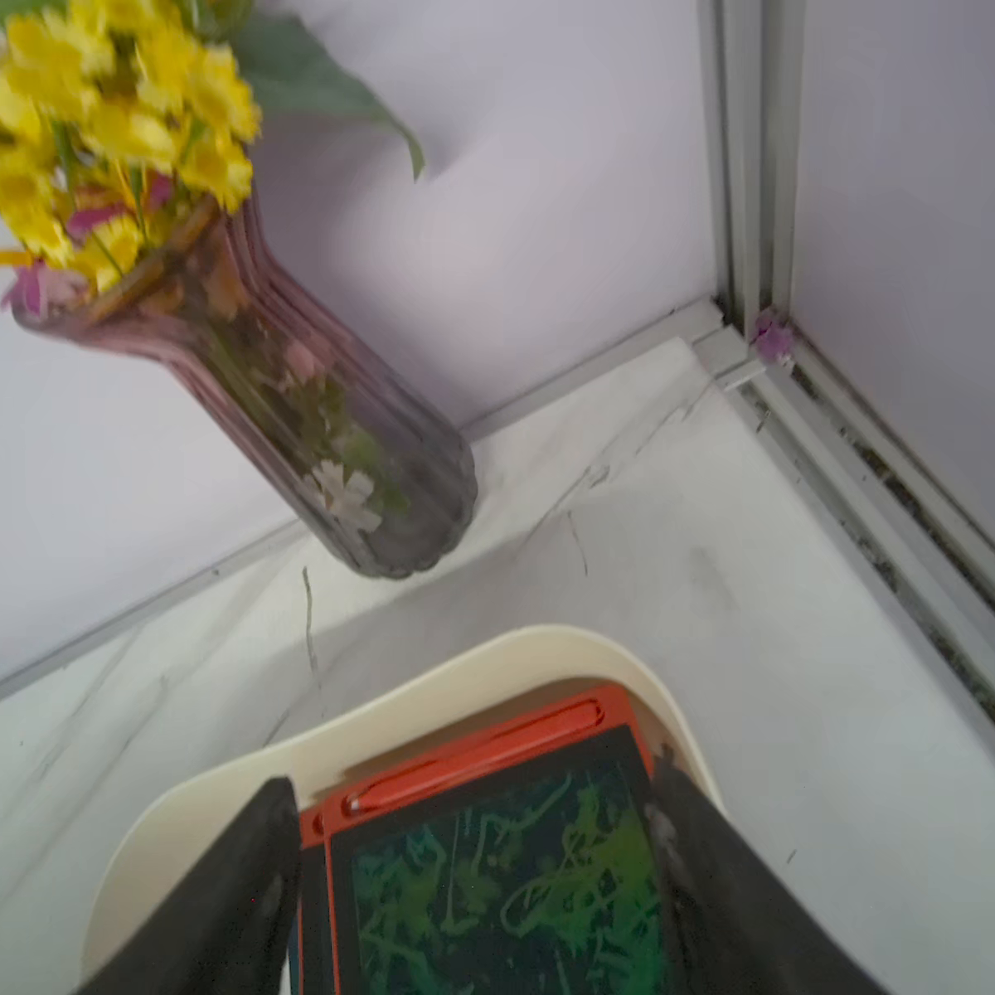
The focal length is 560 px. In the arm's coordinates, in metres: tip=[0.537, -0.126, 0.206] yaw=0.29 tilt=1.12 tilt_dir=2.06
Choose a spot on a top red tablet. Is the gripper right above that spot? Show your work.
Top red tablet: pixel (500, 879)
Where the gripper would land: (625, 865)
Offset right in the picture ~ -0.051 m
Offset up in the picture ~ -0.004 m
Picture right, in the arm's axes = (cos(yaw), sin(yaw)) = (cos(0.29), sin(0.29)) = (0.958, 0.286)
Picture up, in the arm's axes = (-sin(yaw), cos(yaw)) = (-0.286, 0.958)
Move = offset right * picture right + offset up * picture up = -0.051 * (0.958, 0.286) + (-0.004) * (-0.286, 0.958) = (-0.048, -0.018) m
New position = tip + move = (0.537, -0.126) + (-0.048, -0.018) = (0.489, -0.144) m
Length of the move = sqrt((-0.048)**2 + (-0.018)**2) = 0.051 m
Lined up (within 0.02 m)? 0.051 >= 0.02, so no
